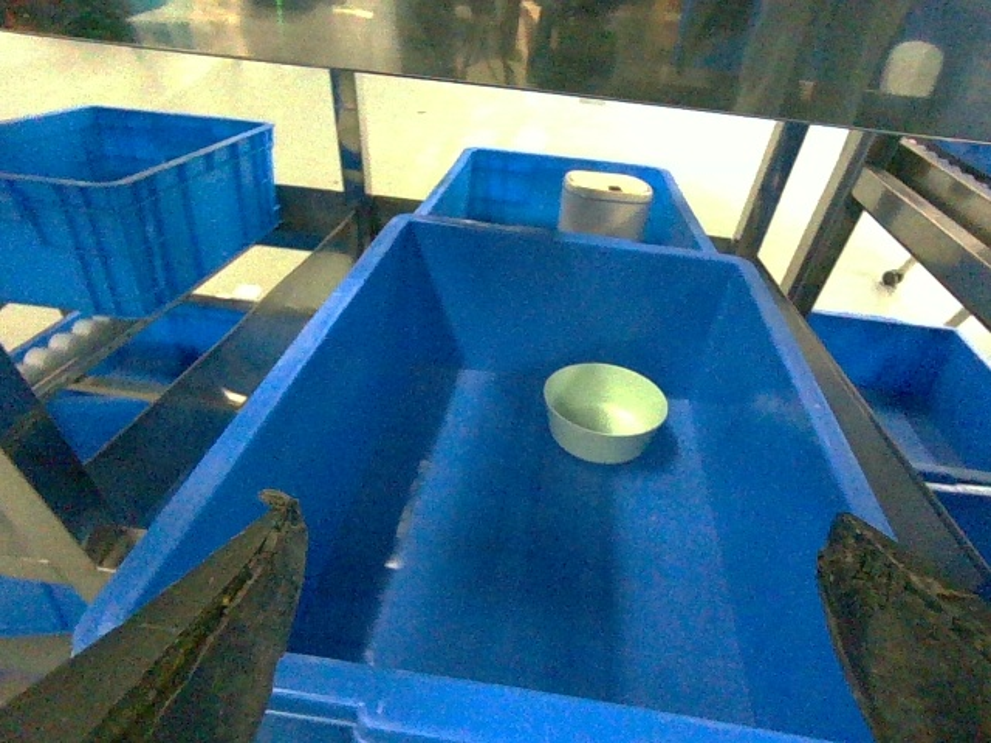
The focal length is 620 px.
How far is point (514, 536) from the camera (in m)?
0.517
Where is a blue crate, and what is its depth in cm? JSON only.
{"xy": [126, 205], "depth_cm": 68.5}
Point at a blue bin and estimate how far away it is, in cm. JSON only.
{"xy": [483, 558], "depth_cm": 49.6}
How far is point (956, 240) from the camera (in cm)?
66.8
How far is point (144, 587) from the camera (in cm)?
25.1
